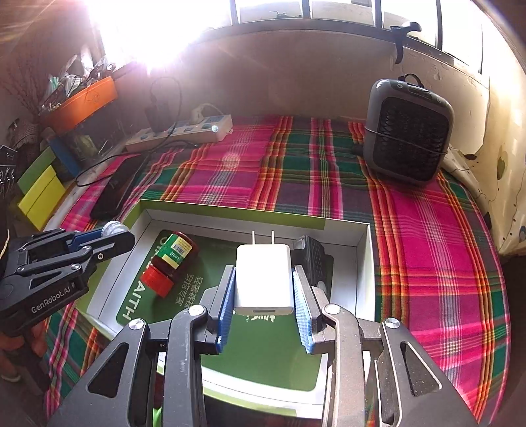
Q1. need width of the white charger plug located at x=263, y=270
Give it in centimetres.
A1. About 3.1 cm across.

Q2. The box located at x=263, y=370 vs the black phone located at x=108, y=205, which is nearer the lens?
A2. The nearer one is the box.

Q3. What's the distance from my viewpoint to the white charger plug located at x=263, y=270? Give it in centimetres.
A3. Depth: 11.1 cm.

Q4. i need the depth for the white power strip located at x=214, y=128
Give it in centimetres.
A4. About 32.7 cm from the camera.

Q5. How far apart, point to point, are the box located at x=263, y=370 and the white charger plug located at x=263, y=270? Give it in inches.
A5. I get 3.2 in.

